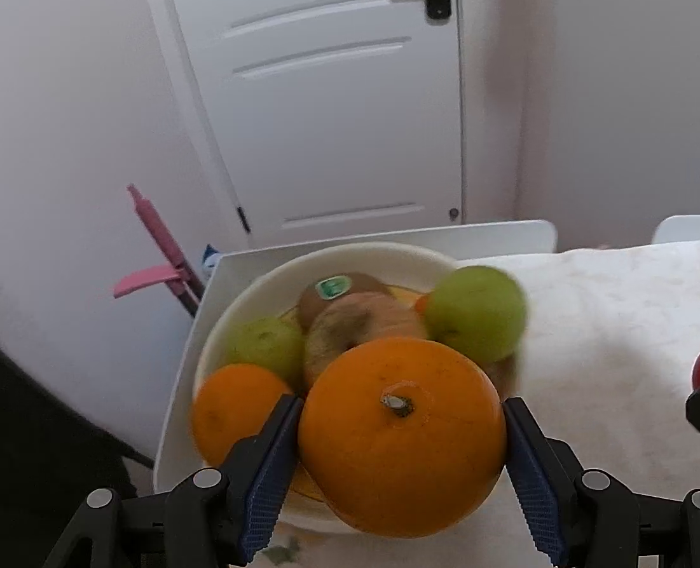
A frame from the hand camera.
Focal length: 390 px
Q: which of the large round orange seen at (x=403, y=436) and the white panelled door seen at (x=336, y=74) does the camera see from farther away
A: The white panelled door
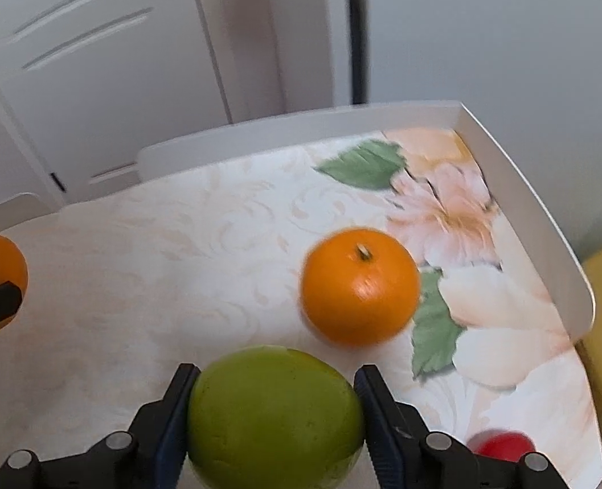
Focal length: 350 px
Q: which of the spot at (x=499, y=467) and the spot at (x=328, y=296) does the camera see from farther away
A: The spot at (x=328, y=296)
